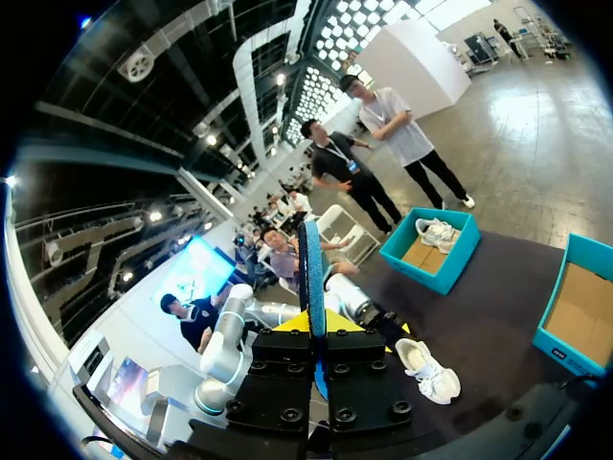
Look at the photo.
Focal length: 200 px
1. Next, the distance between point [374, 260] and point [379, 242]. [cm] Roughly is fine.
147 centimetres
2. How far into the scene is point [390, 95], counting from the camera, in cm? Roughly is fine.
131 centimetres
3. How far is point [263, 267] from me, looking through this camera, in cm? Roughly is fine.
451 centimetres
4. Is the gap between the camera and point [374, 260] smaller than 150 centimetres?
yes
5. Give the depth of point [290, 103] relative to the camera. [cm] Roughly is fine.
591 centimetres
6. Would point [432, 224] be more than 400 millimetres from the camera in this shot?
yes
